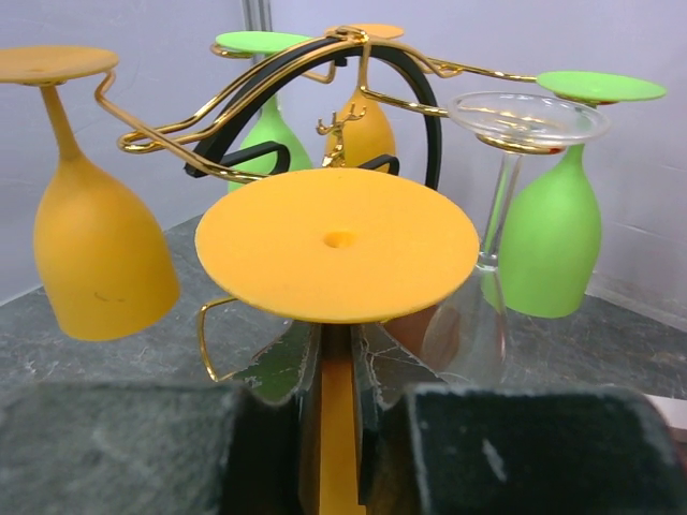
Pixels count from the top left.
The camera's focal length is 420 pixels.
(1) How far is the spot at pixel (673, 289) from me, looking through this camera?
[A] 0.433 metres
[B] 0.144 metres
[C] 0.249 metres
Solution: A
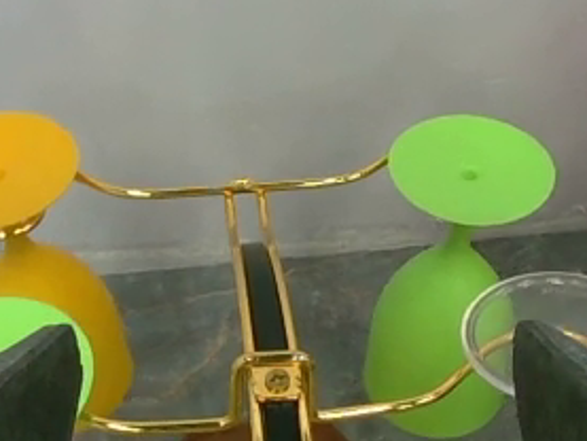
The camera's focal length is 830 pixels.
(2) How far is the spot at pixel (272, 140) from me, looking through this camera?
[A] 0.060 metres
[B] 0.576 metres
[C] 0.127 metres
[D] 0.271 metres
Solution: B
